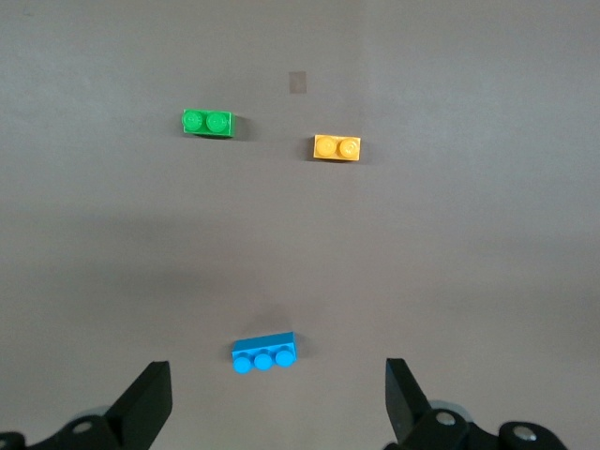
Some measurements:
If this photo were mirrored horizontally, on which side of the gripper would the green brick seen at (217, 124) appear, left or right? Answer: right
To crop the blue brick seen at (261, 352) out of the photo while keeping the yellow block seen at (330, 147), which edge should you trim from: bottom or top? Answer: bottom
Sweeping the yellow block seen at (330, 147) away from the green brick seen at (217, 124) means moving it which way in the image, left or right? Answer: right
